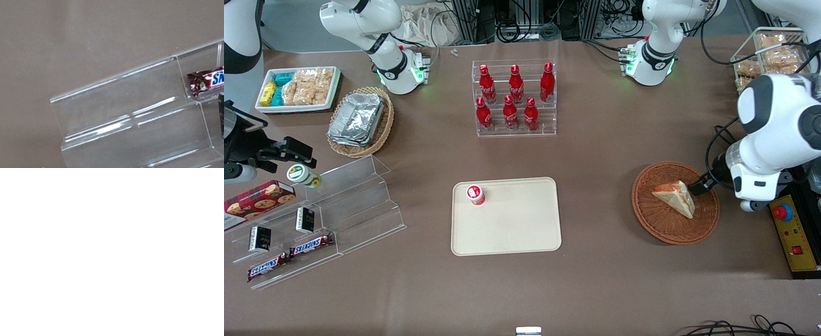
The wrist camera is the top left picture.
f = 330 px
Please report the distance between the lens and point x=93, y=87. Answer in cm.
57.3
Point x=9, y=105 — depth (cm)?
57.4
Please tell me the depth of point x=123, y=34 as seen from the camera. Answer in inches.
22.7
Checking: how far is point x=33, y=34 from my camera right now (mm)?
573
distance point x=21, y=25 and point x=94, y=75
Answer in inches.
6.0
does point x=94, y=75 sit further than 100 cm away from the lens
no
